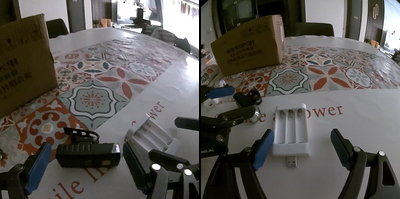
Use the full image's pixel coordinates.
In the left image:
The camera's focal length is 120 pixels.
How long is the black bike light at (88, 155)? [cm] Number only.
6.7
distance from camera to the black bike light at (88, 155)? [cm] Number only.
11.9
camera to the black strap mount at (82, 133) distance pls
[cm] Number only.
15.1
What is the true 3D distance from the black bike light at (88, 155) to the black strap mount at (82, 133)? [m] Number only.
0.037
